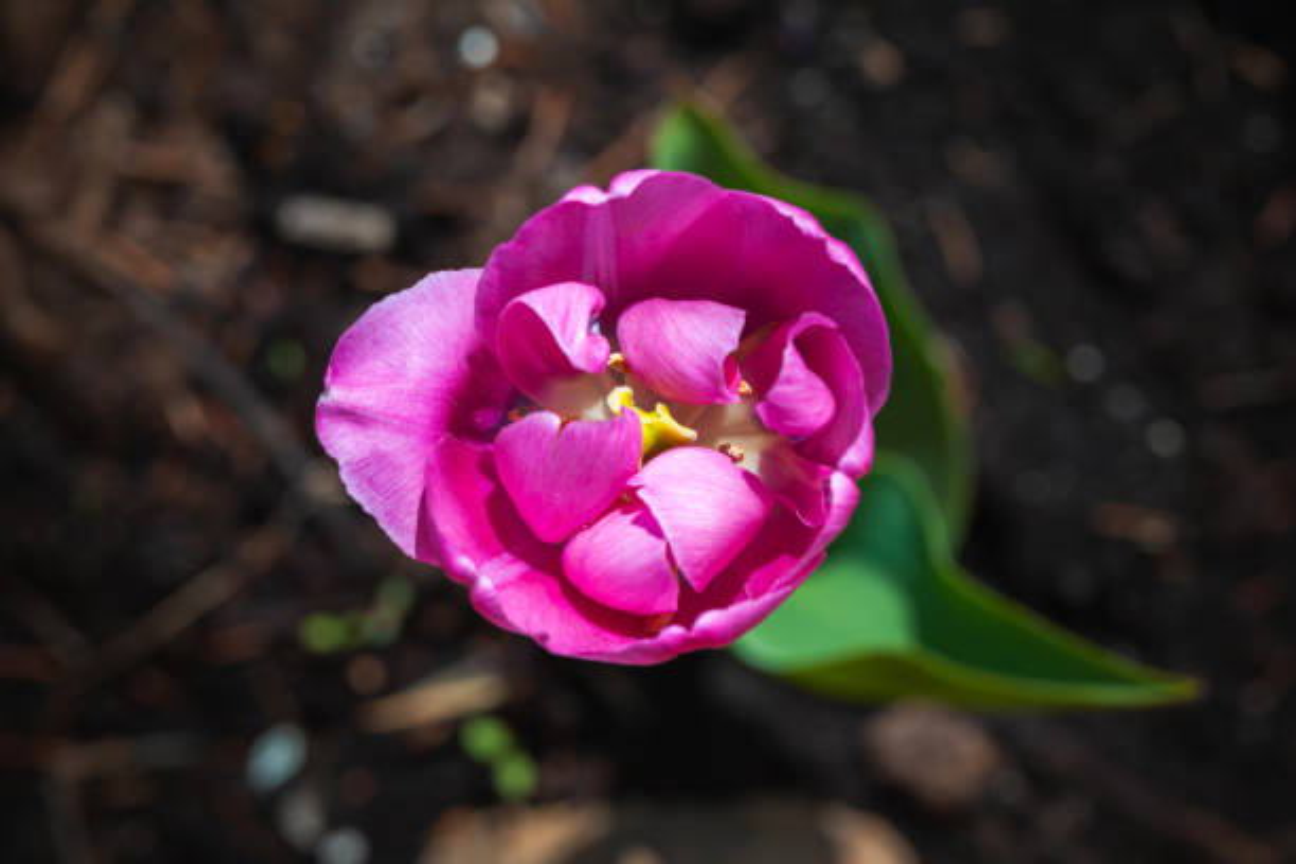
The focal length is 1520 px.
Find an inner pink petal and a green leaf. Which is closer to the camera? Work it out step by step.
Inner pink petal: pixel (702, 509), depth ≈ 18.8 cm
Green leaf: pixel (930, 623), depth ≈ 23.1 cm
Comparison: 18.8 < 23.1
Closer: inner pink petal
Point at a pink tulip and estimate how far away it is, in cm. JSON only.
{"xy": [621, 414], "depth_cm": 19.5}
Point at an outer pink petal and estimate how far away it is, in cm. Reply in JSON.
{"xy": [693, 261], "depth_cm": 19.6}
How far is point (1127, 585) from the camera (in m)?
0.34
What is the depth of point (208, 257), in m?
0.33
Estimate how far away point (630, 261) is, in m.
0.20
